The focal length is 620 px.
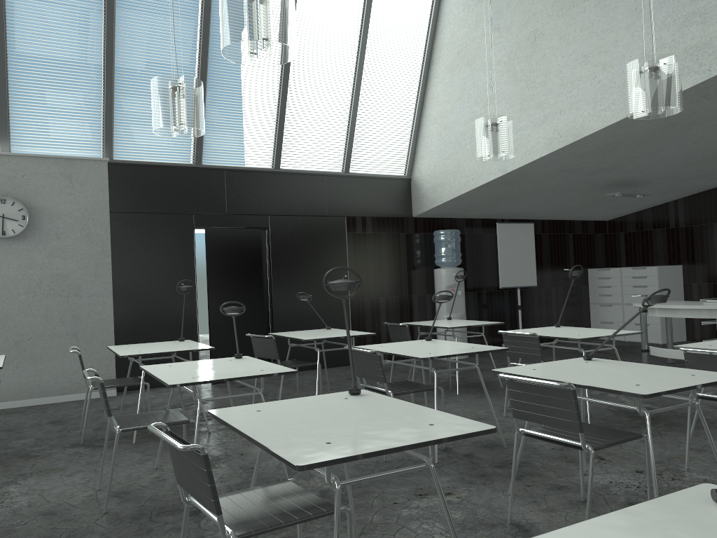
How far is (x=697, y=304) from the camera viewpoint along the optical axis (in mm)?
6570

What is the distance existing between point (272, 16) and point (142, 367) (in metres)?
2.21

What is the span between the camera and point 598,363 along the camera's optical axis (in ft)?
10.8

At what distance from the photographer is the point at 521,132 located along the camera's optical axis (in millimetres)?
6872

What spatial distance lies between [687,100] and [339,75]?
4058mm

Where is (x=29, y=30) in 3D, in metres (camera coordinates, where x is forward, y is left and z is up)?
(6.20, 3.28, 2.38)

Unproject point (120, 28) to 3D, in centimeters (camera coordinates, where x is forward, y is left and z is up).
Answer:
(654, 250, 253)

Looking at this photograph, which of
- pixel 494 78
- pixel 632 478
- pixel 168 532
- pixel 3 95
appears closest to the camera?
pixel 168 532

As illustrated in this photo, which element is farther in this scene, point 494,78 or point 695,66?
point 494,78

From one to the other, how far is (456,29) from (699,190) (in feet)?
14.4

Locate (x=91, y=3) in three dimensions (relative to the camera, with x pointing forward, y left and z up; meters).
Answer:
(6.39, 2.75, 2.73)

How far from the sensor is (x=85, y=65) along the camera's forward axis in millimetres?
6488

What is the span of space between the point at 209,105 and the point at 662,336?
7.19 m

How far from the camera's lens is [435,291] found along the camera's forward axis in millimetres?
8623

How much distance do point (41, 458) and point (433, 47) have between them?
6.68 m

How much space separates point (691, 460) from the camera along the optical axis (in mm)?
3677

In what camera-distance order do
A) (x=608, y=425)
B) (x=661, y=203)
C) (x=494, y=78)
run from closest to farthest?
(x=608, y=425), (x=494, y=78), (x=661, y=203)

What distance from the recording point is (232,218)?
295 inches

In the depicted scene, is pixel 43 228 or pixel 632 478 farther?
pixel 43 228

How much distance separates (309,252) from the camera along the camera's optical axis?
7.98 meters

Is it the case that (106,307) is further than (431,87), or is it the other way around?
(431,87)

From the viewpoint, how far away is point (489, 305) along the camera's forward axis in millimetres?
9363

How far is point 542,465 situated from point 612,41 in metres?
4.16
